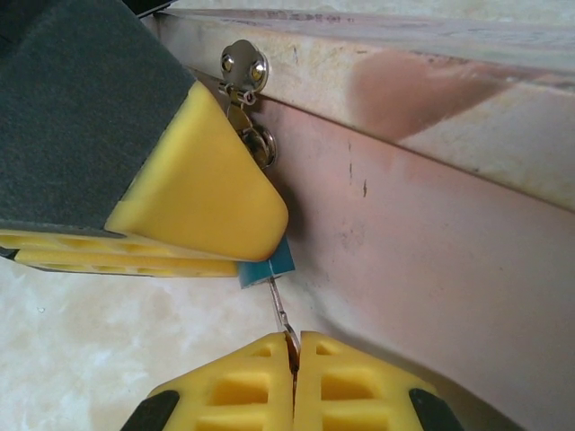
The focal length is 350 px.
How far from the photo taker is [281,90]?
8.6 centimetres

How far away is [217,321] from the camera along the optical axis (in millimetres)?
210

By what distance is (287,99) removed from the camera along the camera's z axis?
0.085 metres

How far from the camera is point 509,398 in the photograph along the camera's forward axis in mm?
64

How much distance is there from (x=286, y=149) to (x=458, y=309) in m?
0.056

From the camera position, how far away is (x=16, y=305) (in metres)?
0.250

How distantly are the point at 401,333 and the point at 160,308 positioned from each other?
0.591ft

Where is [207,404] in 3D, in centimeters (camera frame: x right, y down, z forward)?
(-1.4, 3.3, 6.3)

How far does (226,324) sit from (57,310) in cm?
12.6

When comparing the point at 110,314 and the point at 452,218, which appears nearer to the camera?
the point at 452,218

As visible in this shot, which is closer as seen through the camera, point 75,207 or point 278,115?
point 75,207

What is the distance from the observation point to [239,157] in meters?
0.078

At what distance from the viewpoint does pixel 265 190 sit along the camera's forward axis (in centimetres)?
8.4

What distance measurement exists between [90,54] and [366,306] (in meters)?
0.083

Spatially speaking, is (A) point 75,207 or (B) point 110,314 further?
(B) point 110,314

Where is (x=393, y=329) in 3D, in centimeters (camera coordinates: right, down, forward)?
(2.6, 2.7, 8.5)

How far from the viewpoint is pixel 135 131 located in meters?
0.066

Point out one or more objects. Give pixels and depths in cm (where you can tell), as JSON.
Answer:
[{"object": "key", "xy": [279, 308]}, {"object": "silver clasp", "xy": [244, 61], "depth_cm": 9.2}, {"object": "padlock", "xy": [267, 262], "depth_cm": 8.9}, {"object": "pink tin", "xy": [431, 243], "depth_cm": 6.6}]
